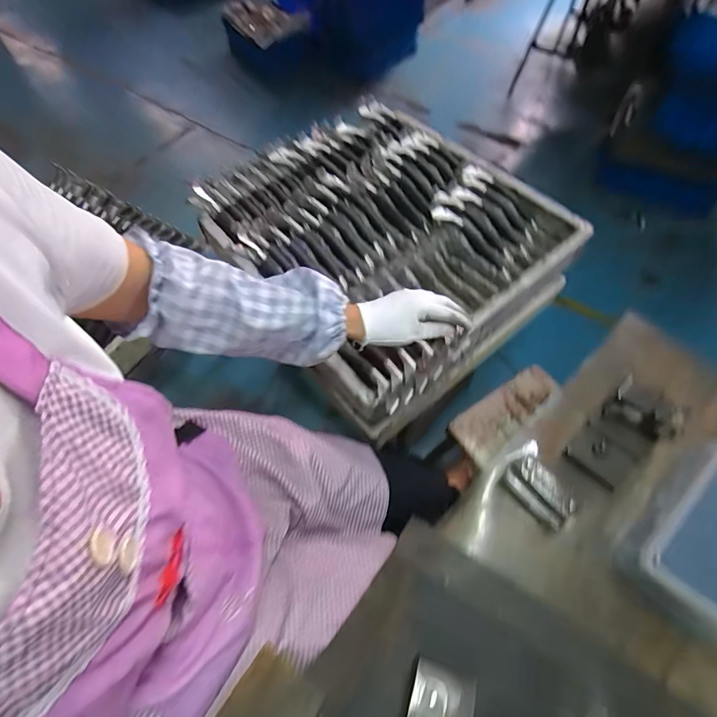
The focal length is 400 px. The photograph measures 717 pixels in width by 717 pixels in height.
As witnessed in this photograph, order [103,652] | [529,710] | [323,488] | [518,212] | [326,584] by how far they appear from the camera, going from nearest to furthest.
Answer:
[103,652], [529,710], [326,584], [323,488], [518,212]

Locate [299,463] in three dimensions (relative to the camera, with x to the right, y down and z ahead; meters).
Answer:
(-0.080, 0.141, 0.537)

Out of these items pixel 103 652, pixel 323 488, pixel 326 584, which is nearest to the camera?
pixel 103 652

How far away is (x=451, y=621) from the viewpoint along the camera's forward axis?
401 mm

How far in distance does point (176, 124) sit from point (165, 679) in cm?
264.0

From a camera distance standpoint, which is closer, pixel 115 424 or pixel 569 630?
pixel 115 424

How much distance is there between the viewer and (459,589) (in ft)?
1.354

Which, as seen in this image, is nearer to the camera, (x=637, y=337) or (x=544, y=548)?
(x=544, y=548)

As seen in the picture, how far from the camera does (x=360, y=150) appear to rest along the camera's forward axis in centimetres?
86.5

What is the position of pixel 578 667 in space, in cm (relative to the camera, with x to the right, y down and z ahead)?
(20.5, 28.8, 37.0)

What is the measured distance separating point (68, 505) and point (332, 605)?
33.5 centimetres

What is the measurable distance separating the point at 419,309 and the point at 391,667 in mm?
369

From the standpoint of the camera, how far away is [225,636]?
372 mm

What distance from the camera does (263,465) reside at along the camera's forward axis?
1.729 ft

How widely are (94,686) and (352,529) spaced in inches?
14.70

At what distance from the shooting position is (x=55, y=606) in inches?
7.26

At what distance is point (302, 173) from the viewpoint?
0.833 meters

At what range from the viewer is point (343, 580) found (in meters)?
0.470

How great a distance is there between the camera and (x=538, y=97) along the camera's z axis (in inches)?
92.26

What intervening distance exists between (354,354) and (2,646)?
49.7 centimetres

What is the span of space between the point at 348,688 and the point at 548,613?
0.207 metres

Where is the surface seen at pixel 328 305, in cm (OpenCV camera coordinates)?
(-3.4, -5.9, 44.4)

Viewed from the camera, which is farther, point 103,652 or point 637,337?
point 637,337
